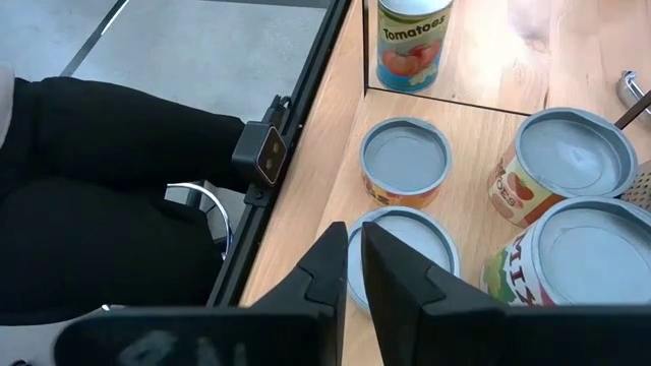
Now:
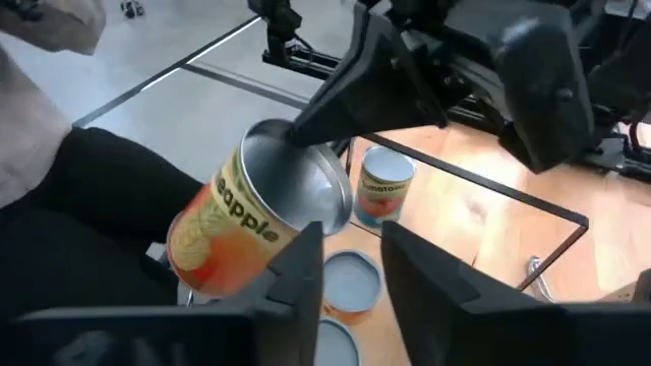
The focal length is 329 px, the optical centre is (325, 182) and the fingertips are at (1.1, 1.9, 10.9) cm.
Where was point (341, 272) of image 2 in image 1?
[390, 150]
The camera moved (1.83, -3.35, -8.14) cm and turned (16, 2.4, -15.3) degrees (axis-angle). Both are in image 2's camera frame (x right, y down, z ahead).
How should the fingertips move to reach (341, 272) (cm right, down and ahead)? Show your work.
Same point in image 1: (390, 150)
Lens distortion: small
Without the rotation = (390, 150) rotated by (-16, -2.4, 15.3) degrees = (371, 258)
Shift in x = 371 - 341 = 30 px
Pixels from centre = 371 - 325 = 46 px
Depth = (focal length · move right - pixels from centre · move ahead) / shift = (329 · 1.83 - 46 · (-8.14)) / 30 = (602.07 - (-374.44)) / 30 = 976.51 / 30 = 32.6 cm
Right of the camera = (x - centre x) · depth / focal length = (341 - 325) · 32.6 / 329 = 1.6 cm
Down from the camera = (y - centre y) · depth / focal length = (272 - 182) · 32.6 / 329 = 8.9 cm
From the fingertips = (right, down, depth) - fingertips = (1.6, 8.9, 32.6) - (1.1, 1.9, 10.9) = (0.5, 7.0, 21.7) cm
Between the fingers? no
